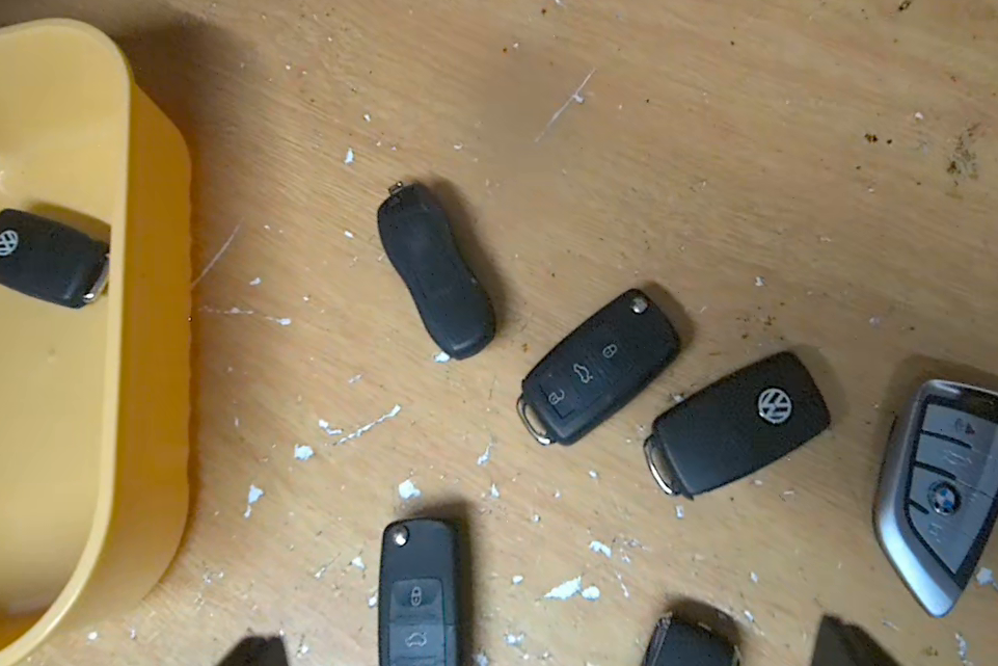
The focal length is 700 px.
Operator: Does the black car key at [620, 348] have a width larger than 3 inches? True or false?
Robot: False
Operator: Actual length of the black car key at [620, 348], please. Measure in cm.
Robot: 7.0 centimeters
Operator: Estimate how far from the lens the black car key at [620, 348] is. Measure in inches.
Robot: 10.9 inches
